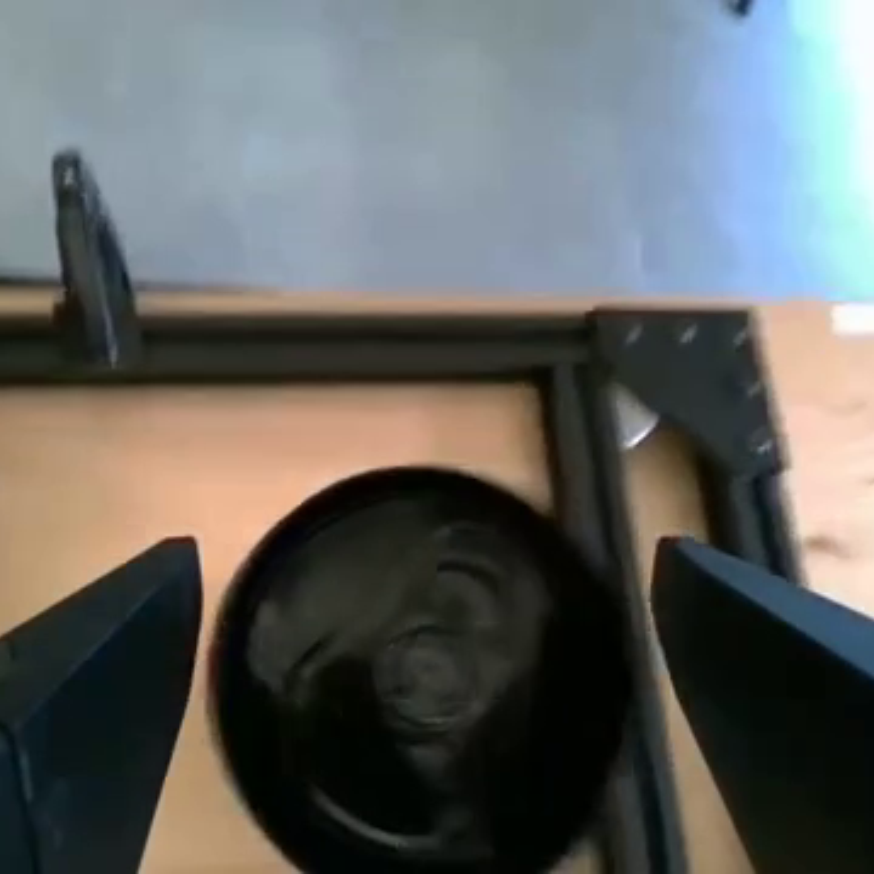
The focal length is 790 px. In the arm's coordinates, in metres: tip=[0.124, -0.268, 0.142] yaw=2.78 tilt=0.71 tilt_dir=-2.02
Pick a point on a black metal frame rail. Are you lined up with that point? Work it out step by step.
Black metal frame rail: at (680, 355)
Where the gripper would land if it went straight down: (356, 653)
Gap right in the picture ≈ 0.116 m
Gap up in the picture ≈ 0.104 m
Picture right, in the arm's axes = (cos(yaw), sin(yaw)) = (cos(2.78), sin(2.78)) = (-0.935, 0.354)
Picture up, in the arm's axes = (-sin(yaw), cos(yaw)) = (-0.354, -0.935)
Move = gap right * picture right + gap up * picture up = 0.116 * (-0.935, 0.354) + 0.104 * (-0.354, -0.935) = (-0.145, -0.056) m
Target = tip + move = (0.124, -0.268) + (-0.145, -0.056) = (-0.021, -0.324) m
Distance to move = sqrt((-0.145)^2 + (-0.056)^2) = 0.155 m
Lined up (within 0.02 m)? 0.155 >= 0.02, so no
